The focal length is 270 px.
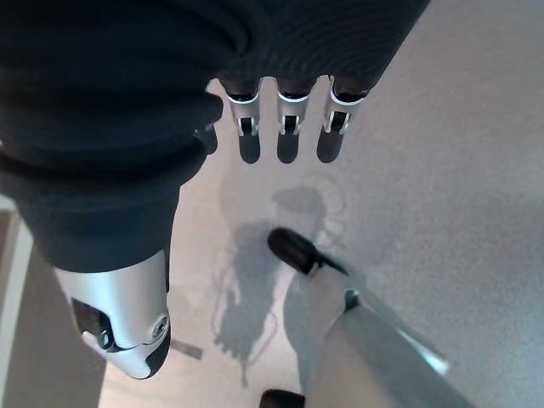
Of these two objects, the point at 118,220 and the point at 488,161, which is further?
the point at 488,161

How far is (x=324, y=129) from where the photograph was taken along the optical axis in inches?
6.58

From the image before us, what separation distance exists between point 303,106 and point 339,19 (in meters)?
0.102

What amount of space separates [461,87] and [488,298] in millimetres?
469

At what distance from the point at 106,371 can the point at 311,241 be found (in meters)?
0.622

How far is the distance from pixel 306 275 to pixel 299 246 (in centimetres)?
7.8

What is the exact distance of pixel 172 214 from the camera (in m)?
0.088

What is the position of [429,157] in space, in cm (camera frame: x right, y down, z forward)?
(38.9, -13.5, 61.1)

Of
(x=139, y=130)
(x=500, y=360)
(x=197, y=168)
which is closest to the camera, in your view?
(x=139, y=130)

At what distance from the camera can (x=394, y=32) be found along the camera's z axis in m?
0.075

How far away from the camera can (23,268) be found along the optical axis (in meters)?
0.506

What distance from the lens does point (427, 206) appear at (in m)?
0.606

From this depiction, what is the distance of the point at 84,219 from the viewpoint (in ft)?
0.230

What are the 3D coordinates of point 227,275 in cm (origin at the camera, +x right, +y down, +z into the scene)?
(-7.6, 14.5, 66.1)

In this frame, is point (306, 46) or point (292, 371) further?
point (292, 371)

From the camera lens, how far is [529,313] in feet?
1.841

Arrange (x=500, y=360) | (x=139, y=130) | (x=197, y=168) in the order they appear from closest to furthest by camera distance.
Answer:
(x=139, y=130) → (x=197, y=168) → (x=500, y=360)

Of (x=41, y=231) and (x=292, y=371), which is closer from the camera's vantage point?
(x=41, y=231)

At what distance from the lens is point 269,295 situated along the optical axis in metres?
0.642

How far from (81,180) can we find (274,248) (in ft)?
1.896

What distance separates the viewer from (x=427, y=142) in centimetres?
61.4

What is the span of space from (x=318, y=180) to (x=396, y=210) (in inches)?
7.43

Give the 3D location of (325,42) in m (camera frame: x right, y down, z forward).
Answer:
(0.019, -0.048, 0.075)
